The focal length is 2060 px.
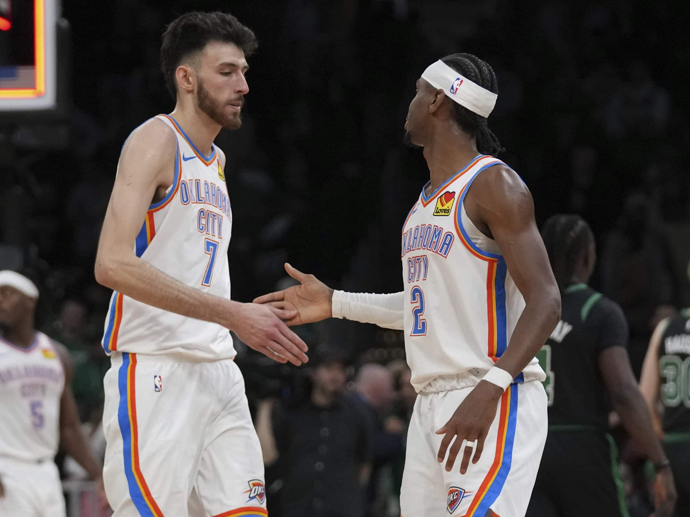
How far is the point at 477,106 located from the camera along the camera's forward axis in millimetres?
8028

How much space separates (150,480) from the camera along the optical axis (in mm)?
7724

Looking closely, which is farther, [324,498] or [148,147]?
[324,498]

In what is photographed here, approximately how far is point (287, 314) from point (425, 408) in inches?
44.6

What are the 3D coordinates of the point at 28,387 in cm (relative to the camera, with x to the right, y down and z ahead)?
(-217, 89, 1418)

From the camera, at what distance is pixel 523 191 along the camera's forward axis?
7386 millimetres

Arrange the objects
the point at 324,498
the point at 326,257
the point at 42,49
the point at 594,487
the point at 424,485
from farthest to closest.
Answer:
1. the point at 326,257
2. the point at 324,498
3. the point at 42,49
4. the point at 594,487
5. the point at 424,485

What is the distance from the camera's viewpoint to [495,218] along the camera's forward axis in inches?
289

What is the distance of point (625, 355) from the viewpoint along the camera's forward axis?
425 inches

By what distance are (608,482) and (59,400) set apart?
5.26 meters

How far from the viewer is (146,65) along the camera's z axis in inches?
1096

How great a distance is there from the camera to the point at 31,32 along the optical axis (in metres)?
14.0

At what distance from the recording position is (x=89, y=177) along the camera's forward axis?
26.1m

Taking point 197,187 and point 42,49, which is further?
point 42,49

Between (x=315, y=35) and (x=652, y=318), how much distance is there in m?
9.08

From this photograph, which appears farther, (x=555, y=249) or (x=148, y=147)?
(x=555, y=249)

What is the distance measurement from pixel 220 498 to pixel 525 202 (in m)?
1.75

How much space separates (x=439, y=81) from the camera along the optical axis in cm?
807

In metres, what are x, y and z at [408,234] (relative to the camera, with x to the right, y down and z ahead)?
(0.25, -0.10, 8.04)

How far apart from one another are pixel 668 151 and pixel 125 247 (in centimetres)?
1724

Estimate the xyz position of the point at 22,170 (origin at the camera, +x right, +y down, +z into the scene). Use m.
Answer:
(-2.80, -0.77, 17.90)

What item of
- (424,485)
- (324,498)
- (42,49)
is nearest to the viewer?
(424,485)

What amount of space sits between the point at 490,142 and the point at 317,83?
1882 cm
